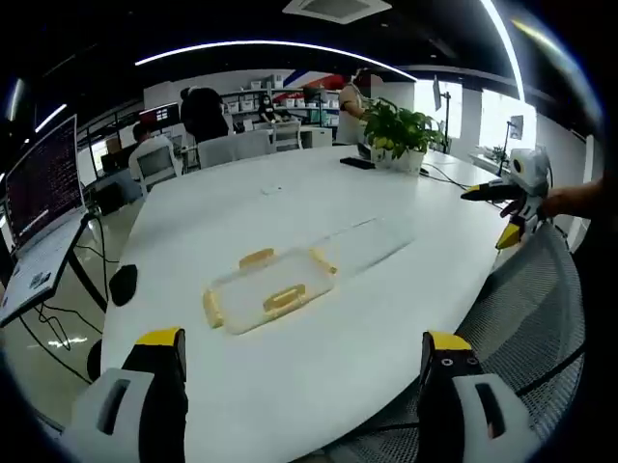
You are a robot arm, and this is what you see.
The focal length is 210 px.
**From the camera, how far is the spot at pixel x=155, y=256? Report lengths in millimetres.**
about 362 millimetres

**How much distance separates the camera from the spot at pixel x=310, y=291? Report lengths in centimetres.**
about 28.8 centimetres

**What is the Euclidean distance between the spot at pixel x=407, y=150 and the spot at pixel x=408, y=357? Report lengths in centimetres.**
about 81.5 centimetres

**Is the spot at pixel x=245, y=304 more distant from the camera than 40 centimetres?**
no

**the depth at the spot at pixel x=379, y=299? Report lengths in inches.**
about 10.7 inches

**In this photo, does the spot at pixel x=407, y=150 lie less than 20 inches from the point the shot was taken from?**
no

